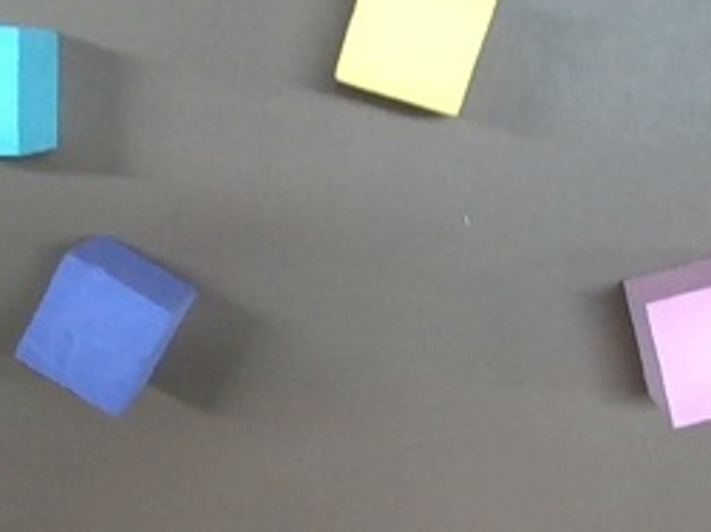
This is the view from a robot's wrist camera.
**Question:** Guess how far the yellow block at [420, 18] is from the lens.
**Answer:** roughly 0.486m

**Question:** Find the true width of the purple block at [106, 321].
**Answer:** roughly 0.062m

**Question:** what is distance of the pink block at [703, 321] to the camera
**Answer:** roughly 0.509m

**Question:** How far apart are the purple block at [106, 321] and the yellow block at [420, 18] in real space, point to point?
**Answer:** roughly 0.204m

